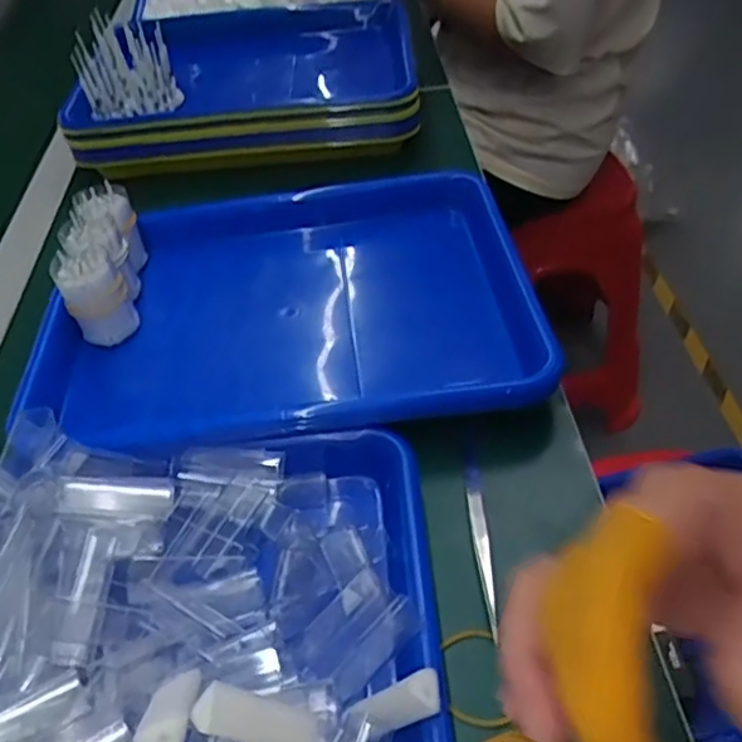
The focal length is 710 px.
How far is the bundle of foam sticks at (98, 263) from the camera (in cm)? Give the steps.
Edges: (107, 181), (89, 343)
Actual size ~ 12.0 cm
Size in the image = sqrt((107 - 89)**2 + (343 - 181)**2) = 163 px
Depth = focal length * actual size / size in the image = 710 * 12.0 / 163 = 52.3 cm
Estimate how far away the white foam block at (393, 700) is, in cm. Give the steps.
Edges: (346, 717), (435, 670)
Actual size ~ 4.2 cm
Size in the image = sqrt((435 - 346)**2 + (717 - 670)**2) = 101 px
Depth = focal length * actual size / size in the image = 710 * 4.2 / 101 = 29.5 cm
